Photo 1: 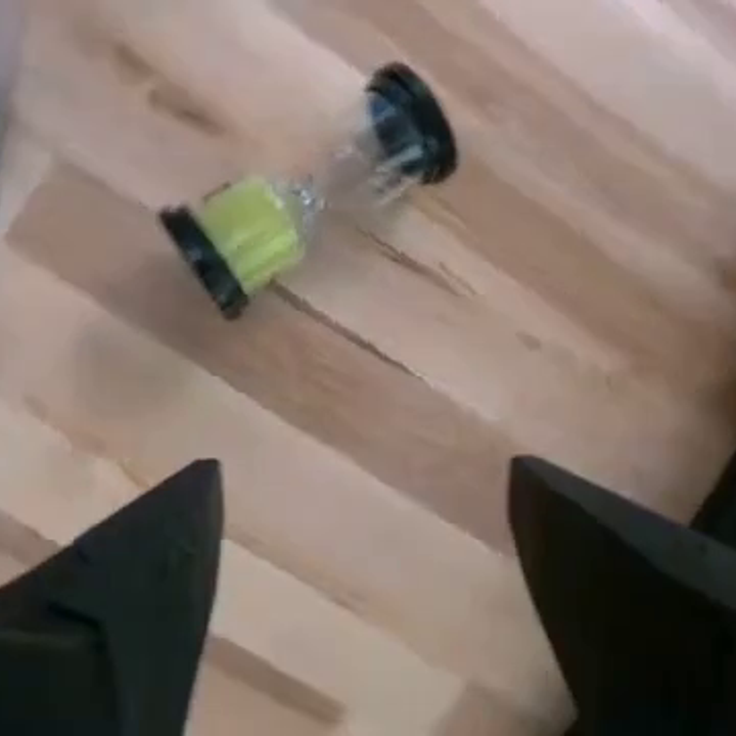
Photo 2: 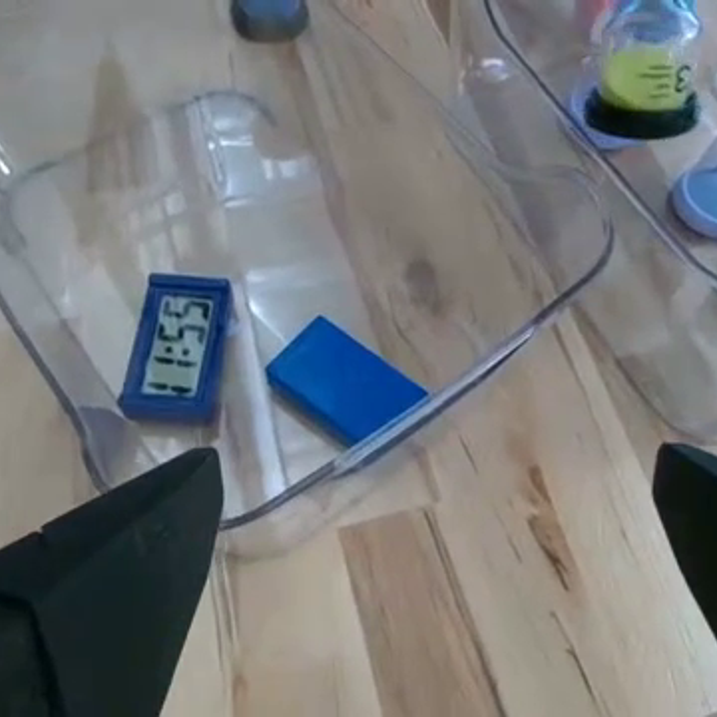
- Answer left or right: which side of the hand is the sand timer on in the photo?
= right
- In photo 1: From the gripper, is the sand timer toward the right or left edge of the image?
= left
